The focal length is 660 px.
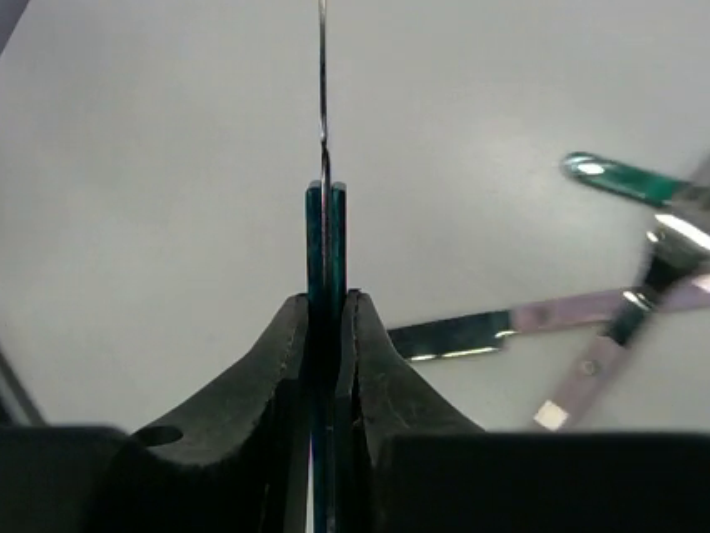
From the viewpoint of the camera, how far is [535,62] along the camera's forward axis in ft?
0.97

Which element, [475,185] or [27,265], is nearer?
[475,185]

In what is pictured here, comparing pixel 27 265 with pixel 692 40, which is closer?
pixel 692 40

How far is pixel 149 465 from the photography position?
3.6 cm

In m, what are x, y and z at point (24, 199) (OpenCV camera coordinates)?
(-0.246, -0.050, 0.486)

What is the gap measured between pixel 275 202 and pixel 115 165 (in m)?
0.14

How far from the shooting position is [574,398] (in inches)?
10.57

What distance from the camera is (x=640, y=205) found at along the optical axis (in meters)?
0.26

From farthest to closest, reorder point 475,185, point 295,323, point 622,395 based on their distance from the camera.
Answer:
point 475,185, point 622,395, point 295,323

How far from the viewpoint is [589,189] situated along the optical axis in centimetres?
27.6

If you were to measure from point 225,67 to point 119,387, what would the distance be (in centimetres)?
20.6

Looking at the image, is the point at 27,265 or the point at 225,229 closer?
the point at 225,229

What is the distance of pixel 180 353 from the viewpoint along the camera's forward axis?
383mm

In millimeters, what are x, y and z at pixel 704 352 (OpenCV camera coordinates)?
(131, 32, 248)

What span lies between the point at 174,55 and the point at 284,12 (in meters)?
0.09

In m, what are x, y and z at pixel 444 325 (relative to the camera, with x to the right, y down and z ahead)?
(0.040, 0.026, 0.299)

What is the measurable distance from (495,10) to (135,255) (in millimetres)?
259

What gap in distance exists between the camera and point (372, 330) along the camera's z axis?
12.0cm

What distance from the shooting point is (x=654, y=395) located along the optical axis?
255 mm

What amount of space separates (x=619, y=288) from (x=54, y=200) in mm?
384

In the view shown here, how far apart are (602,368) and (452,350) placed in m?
0.06

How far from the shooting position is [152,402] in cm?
39.0

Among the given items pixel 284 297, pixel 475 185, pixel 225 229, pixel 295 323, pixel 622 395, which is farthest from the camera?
pixel 225 229
